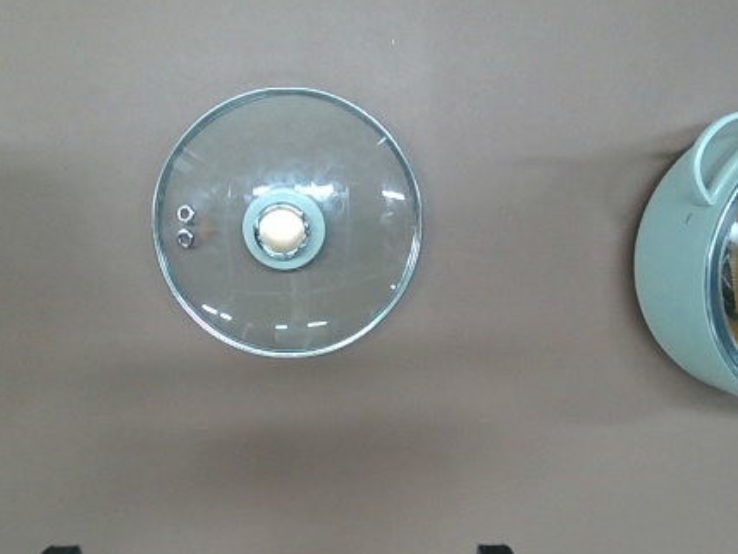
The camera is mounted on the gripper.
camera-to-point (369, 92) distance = 23 inches
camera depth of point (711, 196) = 20 inches
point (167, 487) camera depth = 24 inches
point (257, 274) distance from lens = 24 inches
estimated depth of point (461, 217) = 24 inches
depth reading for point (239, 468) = 24 inches
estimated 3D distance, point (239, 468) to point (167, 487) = 3 inches
